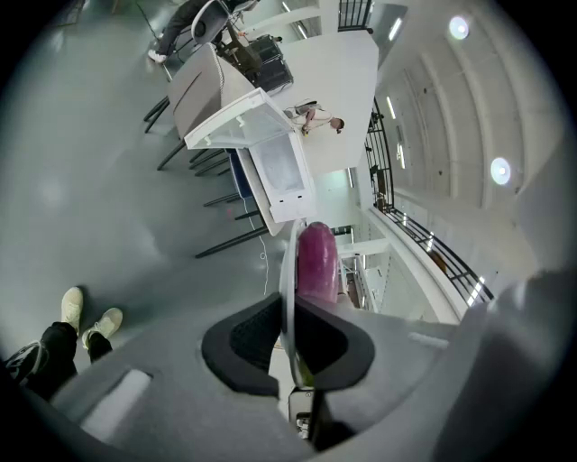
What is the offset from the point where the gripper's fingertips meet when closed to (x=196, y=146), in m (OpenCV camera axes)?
(-0.252, -0.279, 0.183)

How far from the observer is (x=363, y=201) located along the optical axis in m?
4.734

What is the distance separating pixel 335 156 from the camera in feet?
9.892

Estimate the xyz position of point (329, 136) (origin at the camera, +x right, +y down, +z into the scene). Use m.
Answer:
(1.011, -2.229, 2.789)

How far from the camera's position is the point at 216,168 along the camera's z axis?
1309 mm

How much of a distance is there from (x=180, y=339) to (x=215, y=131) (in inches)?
48.97

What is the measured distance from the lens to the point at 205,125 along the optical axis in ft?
0.840

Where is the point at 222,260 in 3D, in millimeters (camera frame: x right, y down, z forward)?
(-639, 297, 1257)

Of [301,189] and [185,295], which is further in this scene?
[185,295]

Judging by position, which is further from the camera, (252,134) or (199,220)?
(199,220)

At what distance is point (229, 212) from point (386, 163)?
5643 mm

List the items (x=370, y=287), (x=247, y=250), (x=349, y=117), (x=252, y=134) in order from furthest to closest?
(x=349, y=117) → (x=370, y=287) → (x=247, y=250) → (x=252, y=134)

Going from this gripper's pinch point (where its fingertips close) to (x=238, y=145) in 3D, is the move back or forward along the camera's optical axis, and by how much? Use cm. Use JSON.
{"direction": "forward", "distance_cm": 38.0}

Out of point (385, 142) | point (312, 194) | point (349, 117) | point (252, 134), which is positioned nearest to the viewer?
point (252, 134)

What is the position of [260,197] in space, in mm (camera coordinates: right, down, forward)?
(-136, -169, 672)

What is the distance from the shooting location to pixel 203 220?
1.106m

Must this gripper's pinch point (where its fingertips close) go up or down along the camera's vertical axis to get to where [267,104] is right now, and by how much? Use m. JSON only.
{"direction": "up", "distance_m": 0.330}

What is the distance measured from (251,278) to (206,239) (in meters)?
0.829

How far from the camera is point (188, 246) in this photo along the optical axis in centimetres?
93.4

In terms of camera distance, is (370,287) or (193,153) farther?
(370,287)

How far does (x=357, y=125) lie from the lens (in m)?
2.570

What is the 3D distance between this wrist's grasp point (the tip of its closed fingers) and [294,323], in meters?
0.026

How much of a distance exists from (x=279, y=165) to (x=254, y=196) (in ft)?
0.640

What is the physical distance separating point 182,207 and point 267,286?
1.611 m

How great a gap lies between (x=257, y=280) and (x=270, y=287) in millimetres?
440

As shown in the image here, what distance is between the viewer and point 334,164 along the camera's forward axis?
3.123 metres

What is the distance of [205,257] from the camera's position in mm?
1067
